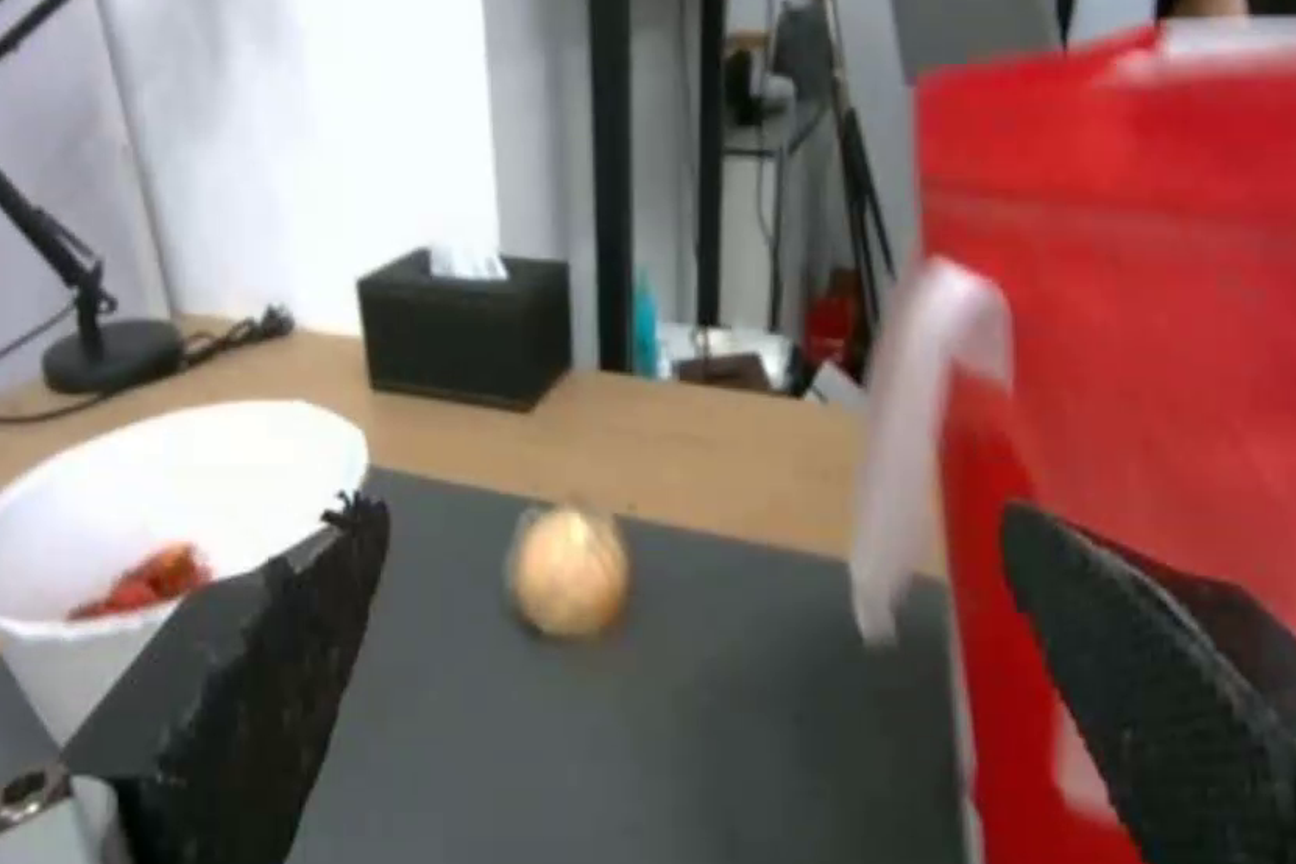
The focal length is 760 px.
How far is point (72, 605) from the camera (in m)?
0.49
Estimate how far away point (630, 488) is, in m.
0.68
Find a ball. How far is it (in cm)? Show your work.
Pixel: (565, 570)
Opposite edges: (507, 571), (629, 571)
Apparent size = 629 - 507 = 122 px
Real size ≈ 8.4 cm
Depth = focal length * real size / apparent size = 760 * 8.4 / 122 = 52.3 cm
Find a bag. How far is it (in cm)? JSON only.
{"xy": [1175, 432], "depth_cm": 16.9}
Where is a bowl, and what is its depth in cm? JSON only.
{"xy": [152, 509], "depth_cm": 55.2}
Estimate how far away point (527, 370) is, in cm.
79.2
